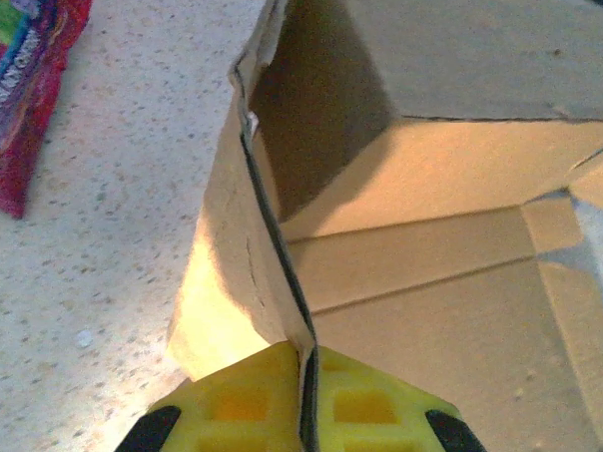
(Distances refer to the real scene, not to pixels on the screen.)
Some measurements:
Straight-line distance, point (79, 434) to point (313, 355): 16 cm.
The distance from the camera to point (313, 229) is 24 cm.
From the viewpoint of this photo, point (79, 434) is 17 cm away.
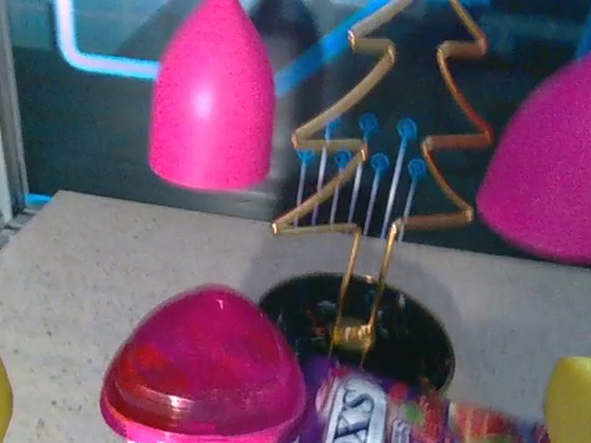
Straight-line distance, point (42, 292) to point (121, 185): 17 cm.
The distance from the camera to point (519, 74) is 48 cm.
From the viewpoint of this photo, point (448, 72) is 49 cm away.
